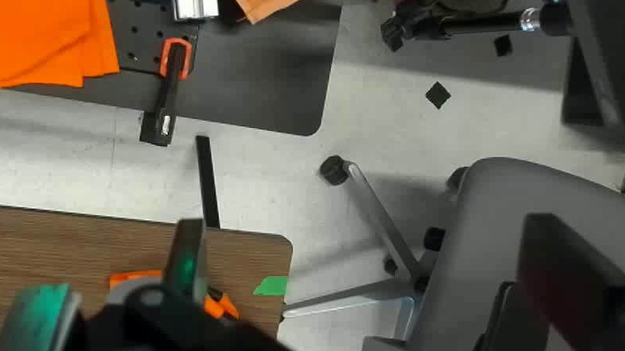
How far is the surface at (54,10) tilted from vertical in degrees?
77

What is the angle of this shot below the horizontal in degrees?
66

